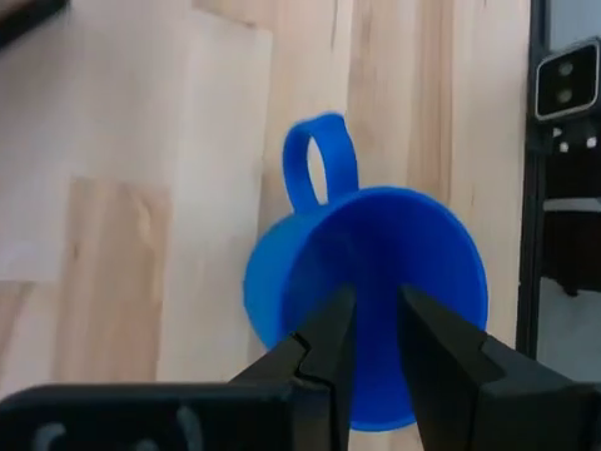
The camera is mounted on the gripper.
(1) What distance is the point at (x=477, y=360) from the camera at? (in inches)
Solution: Looks like 2.4 in.
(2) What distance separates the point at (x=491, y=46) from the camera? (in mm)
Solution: Approximately 274 mm.
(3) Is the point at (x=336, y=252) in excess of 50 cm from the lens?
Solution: No
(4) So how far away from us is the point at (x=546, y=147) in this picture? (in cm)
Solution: Looks like 26.6 cm.
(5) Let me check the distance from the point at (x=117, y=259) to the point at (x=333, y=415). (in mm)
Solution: It comes to 167 mm.
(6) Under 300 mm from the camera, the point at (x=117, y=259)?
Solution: Yes
